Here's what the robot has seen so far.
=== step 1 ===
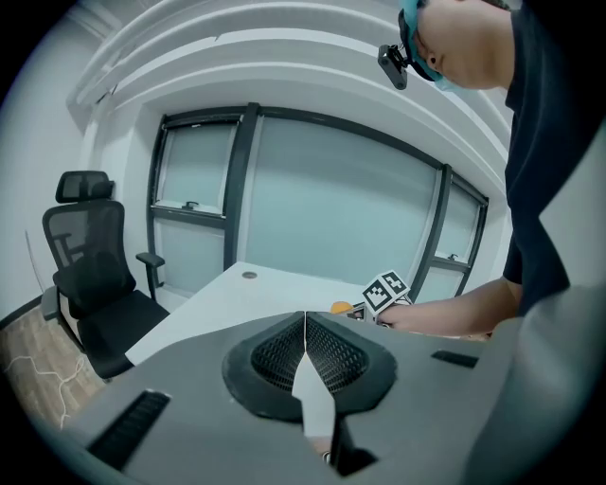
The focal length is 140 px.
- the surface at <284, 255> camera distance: 1132 mm.
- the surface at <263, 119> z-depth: 869 mm.
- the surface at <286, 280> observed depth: 640 mm.
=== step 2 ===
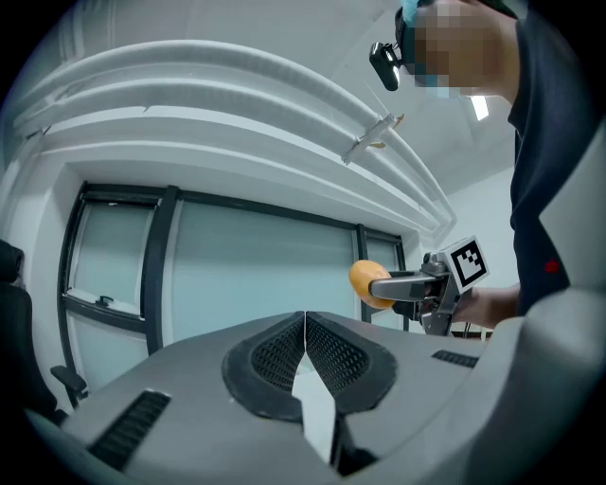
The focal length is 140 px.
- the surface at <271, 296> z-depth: 992 mm.
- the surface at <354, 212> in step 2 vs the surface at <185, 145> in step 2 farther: The surface at <354, 212> in step 2.
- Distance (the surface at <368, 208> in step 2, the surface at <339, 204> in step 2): 334 mm.
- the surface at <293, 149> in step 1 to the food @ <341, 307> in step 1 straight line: 1046 mm.
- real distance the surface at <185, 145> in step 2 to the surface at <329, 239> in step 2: 1344 mm.
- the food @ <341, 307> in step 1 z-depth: 415 mm.
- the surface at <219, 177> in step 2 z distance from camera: 733 mm.
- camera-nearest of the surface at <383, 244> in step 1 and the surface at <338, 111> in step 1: The surface at <338, 111> in step 1.
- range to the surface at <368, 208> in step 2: 1213 mm.
